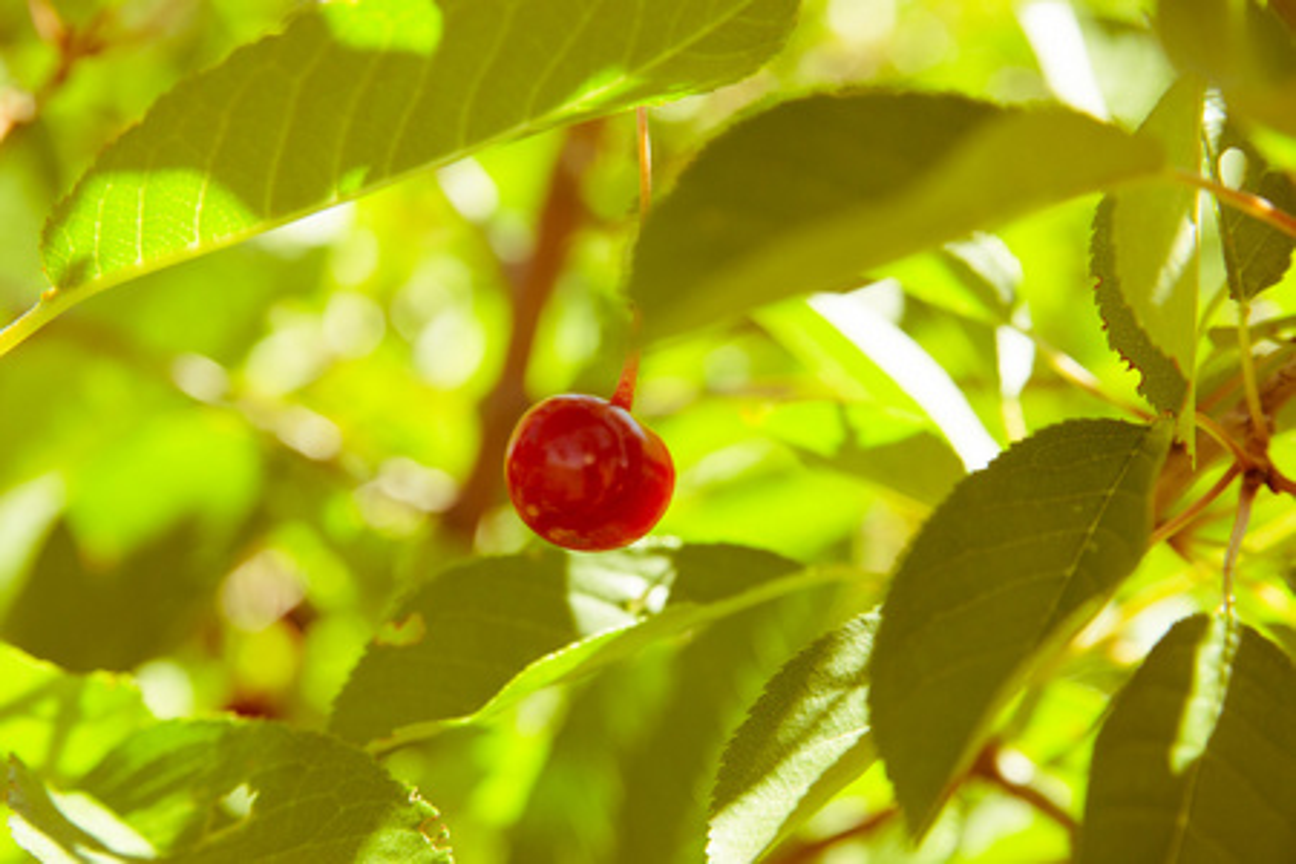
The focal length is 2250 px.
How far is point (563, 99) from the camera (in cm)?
25.8
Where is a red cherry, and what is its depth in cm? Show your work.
Pixel: (588, 473)
Opposite edges: (514, 436), (663, 511)
Size in pixels = √((663 − 514)² + (511 − 436)²) = 167 px
True size ≈ 2.1 cm
Distance = focal length × true size ÷ size in pixels = 2250 × 2.1 ÷ 167 = 28.3 cm
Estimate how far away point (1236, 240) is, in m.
0.262
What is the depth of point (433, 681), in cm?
29.4
